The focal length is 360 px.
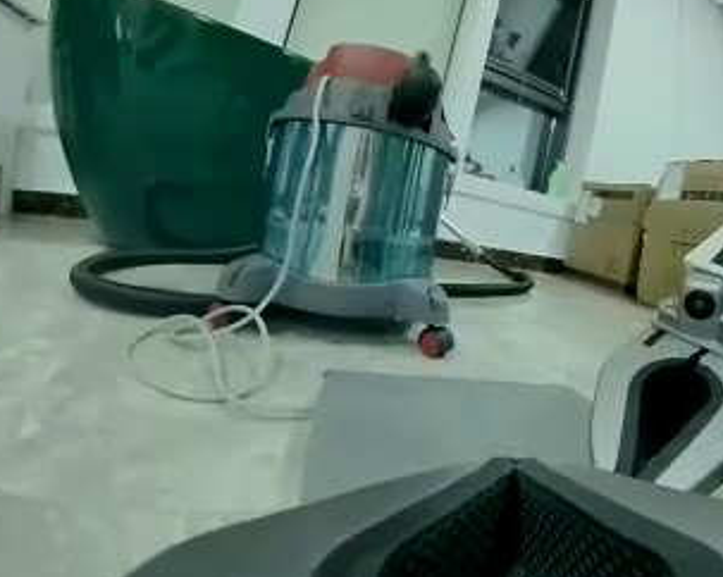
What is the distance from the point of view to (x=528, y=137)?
1.928 meters

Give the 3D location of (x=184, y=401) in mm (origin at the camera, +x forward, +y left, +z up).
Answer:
(358, 175, -106)

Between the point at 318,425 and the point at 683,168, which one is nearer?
the point at 318,425

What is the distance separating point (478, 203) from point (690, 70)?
77.83 inches

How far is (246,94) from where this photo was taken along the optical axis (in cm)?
82.7

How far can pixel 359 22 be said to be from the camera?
1.513 meters

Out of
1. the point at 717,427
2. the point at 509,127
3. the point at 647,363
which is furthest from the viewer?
the point at 509,127

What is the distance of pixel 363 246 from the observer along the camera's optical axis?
1.705 feet

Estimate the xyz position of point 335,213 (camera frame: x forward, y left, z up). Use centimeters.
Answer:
(51.0, 3.8, 10.2)

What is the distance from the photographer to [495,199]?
1635mm

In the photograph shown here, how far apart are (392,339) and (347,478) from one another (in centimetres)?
34.0

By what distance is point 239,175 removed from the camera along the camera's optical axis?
2.948ft

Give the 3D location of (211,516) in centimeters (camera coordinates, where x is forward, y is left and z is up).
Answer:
(22.7, 10.8, -14.5)

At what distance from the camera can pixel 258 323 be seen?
0.475 meters

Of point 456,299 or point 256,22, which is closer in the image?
point 456,299

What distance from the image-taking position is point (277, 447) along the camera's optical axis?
0.306 metres

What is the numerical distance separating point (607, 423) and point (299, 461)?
0.784ft

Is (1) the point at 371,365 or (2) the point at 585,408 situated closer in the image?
(2) the point at 585,408

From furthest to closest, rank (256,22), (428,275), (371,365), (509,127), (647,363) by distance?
(509,127), (256,22), (428,275), (371,365), (647,363)

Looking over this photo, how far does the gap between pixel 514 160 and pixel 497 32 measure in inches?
30.11

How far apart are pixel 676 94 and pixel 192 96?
2.657 metres

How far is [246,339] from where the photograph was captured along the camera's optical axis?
53.1 cm

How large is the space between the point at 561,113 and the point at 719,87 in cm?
150.7
